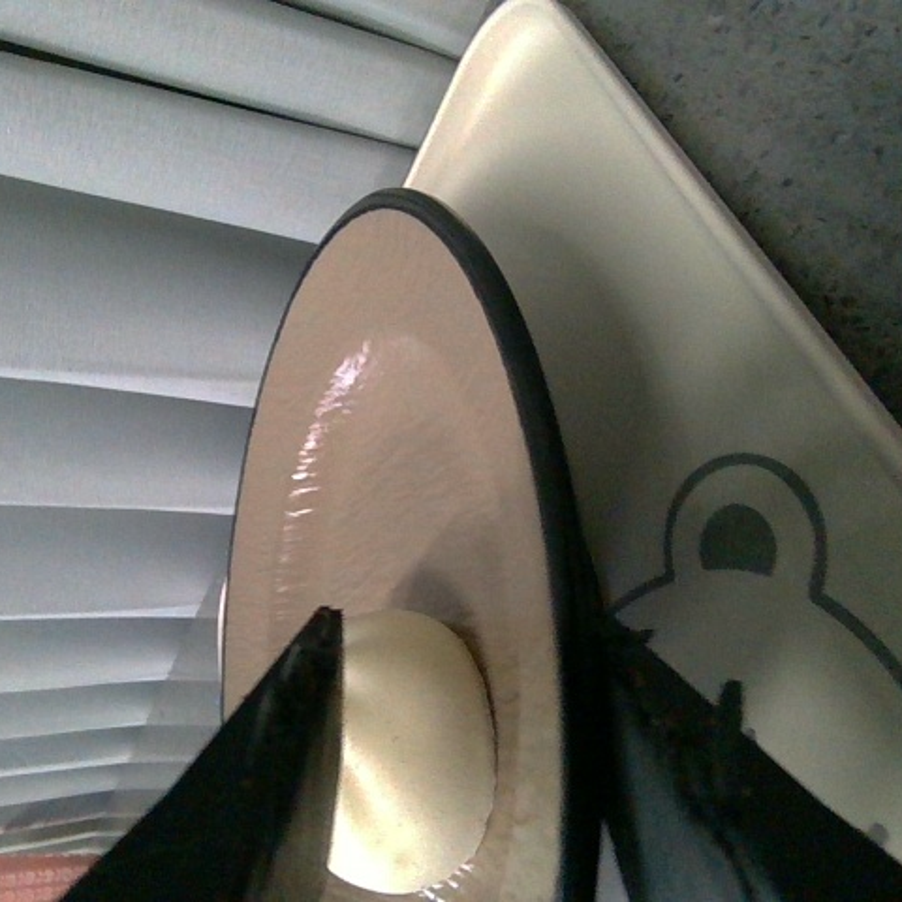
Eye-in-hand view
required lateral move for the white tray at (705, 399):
right
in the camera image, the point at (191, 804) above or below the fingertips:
below
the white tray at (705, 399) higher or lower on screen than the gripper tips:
higher
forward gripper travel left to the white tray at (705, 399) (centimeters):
5.1
